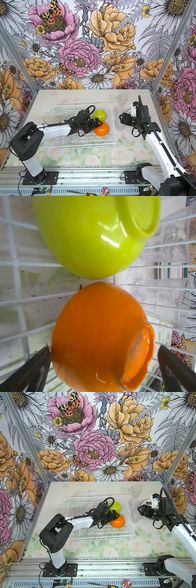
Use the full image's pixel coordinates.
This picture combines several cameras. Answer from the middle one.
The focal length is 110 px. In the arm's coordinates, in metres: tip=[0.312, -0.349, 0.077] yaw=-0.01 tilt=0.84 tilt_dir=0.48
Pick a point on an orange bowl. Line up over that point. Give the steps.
Orange bowl: at (97, 332)
Where the gripper would land: (103, 354)
Offset right in the picture ≈ -0.008 m
Offset up in the picture ≈ 0.022 m
Picture right, in the arm's axes = (cos(yaw), sin(yaw)) = (cos(-0.01), sin(-0.01)) = (1.000, -0.010)
Picture up, in the arm's axes = (-sin(yaw), cos(yaw)) = (0.010, 1.000)
Move = offset right · picture right + offset up · picture up = -0.008 · (1.000, -0.010) + 0.022 · (0.010, 1.000) = (-0.008, 0.022) m
Goal = tip + move = (0.312, -0.349) + (-0.008, 0.022) = (0.304, -0.327) m
Length of the move = √((-0.008)² + 0.022²) = 0.023 m
Lined up to begin with (within 0.02 m)? 0.023 ≥ 0.02, so no
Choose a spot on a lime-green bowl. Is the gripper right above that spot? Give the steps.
Lime-green bowl: at (87, 238)
Where the gripper would land: (103, 354)
Offset right in the picture ≈ -0.017 m
Offset up in the picture ≈ 0.085 m
Picture right, in the arm's axes = (cos(yaw), sin(yaw)) = (cos(-0.01), sin(-0.01)) = (1.000, -0.010)
Picture up, in the arm's axes = (-sin(yaw), cos(yaw)) = (0.010, 1.000)
Move = offset right · picture right + offset up · picture up = -0.017 · (1.000, -0.010) + 0.085 · (0.010, 1.000) = (-0.016, 0.085) m
Goal = tip + move = (0.312, -0.349) + (-0.016, 0.085) = (0.296, -0.264) m
Length of the move = √((-0.016)² + 0.085²) = 0.086 m
Lined up (within 0.02 m)? 0.086 ≥ 0.02, so no
